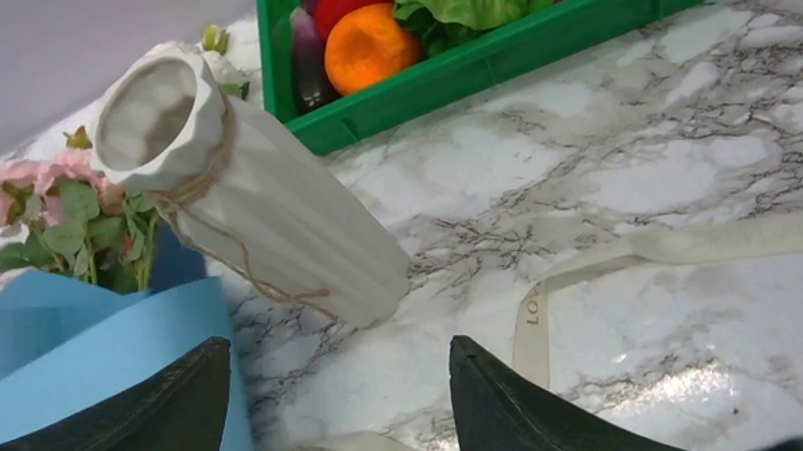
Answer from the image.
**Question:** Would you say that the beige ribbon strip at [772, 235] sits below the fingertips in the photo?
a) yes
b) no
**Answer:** b

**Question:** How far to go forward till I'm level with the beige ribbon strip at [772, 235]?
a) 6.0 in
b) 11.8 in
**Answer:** a

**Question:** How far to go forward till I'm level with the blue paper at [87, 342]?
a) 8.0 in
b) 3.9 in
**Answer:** b

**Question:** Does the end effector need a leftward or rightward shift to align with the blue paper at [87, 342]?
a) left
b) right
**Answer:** a

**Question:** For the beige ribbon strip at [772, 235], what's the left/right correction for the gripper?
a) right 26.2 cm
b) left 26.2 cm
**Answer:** a

